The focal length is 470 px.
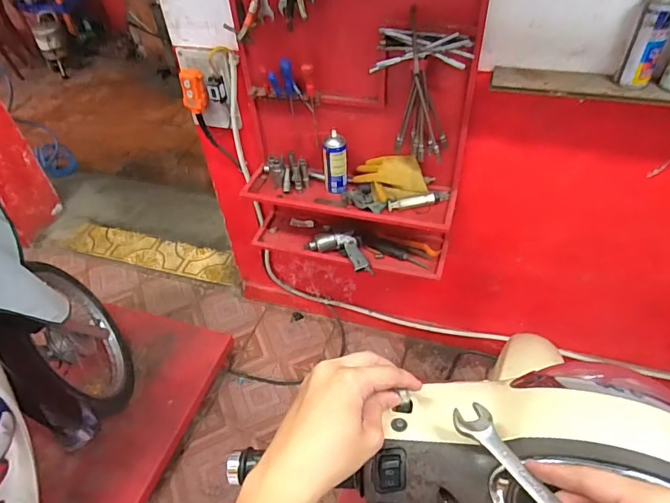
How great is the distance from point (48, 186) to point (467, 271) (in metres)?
1.944

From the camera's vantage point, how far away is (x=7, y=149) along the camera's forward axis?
1.944 m

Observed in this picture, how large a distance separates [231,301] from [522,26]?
1.406m

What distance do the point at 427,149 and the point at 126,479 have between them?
4.207 ft

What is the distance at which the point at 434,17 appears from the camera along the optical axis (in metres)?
0.981

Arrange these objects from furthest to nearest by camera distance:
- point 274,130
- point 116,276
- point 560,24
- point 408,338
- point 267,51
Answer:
point 116,276, point 408,338, point 274,130, point 267,51, point 560,24

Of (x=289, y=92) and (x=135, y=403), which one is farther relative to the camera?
(x=135, y=403)

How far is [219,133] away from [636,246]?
3.916ft

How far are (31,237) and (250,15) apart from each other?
5.613 ft

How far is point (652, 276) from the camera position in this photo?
4.233ft

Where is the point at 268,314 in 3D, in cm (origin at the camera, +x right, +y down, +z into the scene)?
(-26.8, 25.5, 188.6)

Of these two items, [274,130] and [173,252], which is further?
[173,252]

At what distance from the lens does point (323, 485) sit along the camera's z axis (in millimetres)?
338

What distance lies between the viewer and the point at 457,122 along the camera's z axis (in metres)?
1.145

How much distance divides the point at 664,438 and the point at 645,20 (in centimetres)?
79.8

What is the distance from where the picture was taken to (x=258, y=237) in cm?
149.1

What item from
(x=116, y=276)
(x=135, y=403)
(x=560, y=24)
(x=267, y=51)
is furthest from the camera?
(x=116, y=276)

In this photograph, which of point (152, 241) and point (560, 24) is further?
point (152, 241)

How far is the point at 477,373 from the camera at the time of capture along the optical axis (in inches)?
66.15

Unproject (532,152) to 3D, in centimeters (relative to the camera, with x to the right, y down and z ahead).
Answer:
(51.9, -26.0, 122.3)

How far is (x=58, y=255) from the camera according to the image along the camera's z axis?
2.199 m

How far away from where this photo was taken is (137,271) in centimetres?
206.3

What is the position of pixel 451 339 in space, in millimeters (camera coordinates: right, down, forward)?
(430, 326, 1724)
